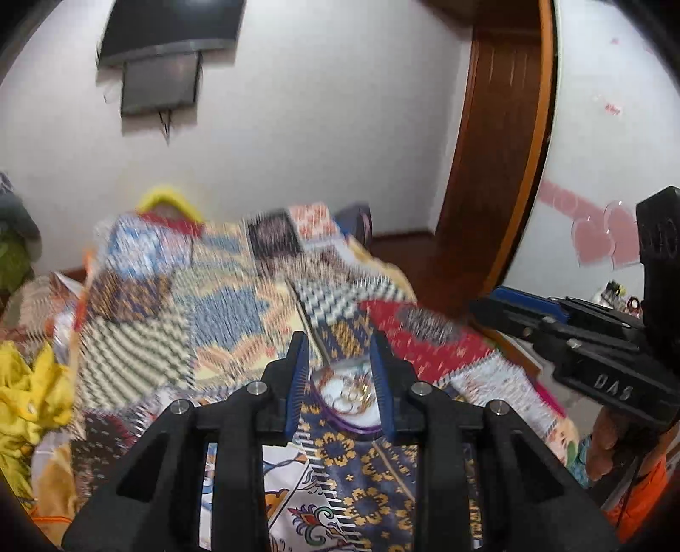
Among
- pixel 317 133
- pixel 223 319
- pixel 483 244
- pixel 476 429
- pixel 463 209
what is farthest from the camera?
pixel 463 209

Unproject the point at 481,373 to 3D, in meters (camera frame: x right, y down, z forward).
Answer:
(0.192, 0.137, 0.303)

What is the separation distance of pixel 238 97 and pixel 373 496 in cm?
148.9

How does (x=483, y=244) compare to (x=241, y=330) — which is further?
(x=483, y=244)

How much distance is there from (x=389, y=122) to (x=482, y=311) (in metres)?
1.74

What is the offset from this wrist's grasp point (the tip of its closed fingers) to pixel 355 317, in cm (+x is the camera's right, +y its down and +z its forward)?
(2.2, 3.1, 26.4)

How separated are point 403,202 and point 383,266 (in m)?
1.45

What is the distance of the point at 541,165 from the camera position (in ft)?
2.66

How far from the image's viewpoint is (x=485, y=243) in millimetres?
1731

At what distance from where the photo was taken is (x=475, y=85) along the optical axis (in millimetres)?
1448

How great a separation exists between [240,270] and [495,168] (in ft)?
5.99

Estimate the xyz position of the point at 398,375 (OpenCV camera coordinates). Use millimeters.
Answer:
(21, 36, 88)

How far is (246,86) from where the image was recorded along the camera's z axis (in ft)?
3.30

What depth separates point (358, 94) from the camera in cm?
130.6

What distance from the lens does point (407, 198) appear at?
1964 millimetres

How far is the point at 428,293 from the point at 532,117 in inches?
56.79

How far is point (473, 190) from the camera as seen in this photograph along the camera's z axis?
1759mm

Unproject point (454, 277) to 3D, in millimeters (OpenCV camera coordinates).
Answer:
(840, 21, 1808)

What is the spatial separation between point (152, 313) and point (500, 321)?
509 mm

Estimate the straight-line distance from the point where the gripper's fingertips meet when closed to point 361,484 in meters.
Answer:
0.17

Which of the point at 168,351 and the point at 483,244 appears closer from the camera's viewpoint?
the point at 168,351

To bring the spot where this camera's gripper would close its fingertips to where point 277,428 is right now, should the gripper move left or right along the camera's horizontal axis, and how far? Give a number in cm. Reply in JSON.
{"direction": "left", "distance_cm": 1.8}

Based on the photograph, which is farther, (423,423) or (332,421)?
(332,421)

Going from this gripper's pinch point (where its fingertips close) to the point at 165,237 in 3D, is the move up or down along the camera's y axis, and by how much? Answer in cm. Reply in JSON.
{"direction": "up", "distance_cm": 12.2}

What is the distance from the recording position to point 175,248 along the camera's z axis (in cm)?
51.8

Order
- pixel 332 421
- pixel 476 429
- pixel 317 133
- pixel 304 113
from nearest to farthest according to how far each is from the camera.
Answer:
pixel 476 429 → pixel 332 421 → pixel 304 113 → pixel 317 133

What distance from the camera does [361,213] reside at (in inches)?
59.69
